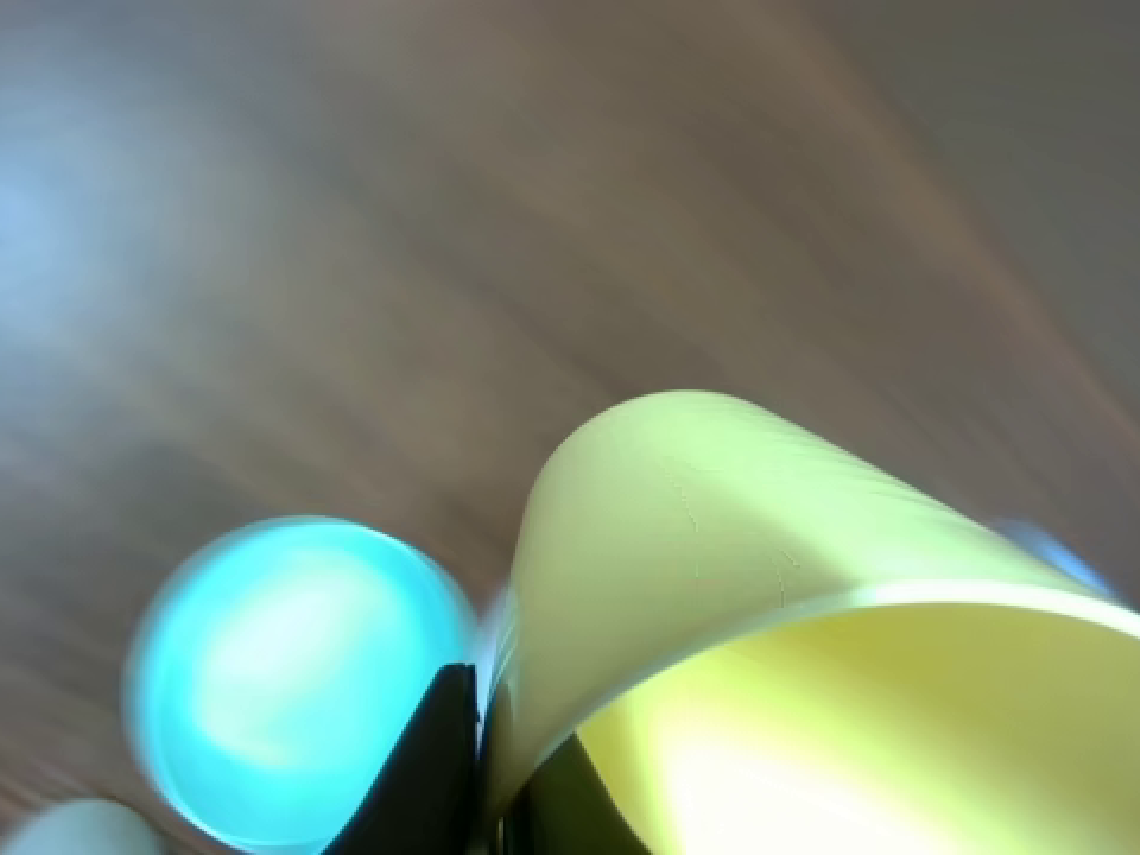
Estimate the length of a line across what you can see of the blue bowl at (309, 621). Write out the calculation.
Physical size: about 12.9 cm
Opposite edges: (178, 810), (379, 536)
Size in pixels = sqrt((379 - 178)^2 + (810 - 536)^2) = 340 px
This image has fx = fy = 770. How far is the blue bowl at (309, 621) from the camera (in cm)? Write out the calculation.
Depth = focal length * physical size / size in pixels = 770 * 12.9 / 340 = 29.2 cm
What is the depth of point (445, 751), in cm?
7.0
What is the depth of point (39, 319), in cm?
29.4
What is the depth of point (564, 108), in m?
0.38
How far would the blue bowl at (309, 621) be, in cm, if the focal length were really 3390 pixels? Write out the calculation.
Depth = focal length * physical size / size in pixels = 3390 * 12.9 / 340 = 128.6 cm
